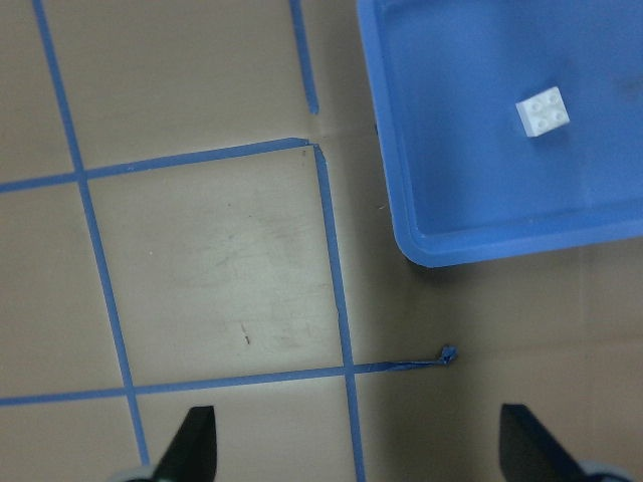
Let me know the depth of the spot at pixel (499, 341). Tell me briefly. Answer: Somewhere near 0.473 metres.
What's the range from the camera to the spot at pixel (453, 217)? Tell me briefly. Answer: Somewhere near 0.450 metres.
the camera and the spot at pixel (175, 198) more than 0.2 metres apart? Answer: yes
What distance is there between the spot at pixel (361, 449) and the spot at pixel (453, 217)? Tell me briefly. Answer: approx 0.269 metres
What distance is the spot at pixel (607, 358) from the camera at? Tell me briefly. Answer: Approximately 0.470 metres.
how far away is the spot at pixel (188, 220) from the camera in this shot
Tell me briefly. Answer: Looks like 0.469 metres.
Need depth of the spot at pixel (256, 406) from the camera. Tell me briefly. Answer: The spot at pixel (256, 406) sits about 0.504 metres away.
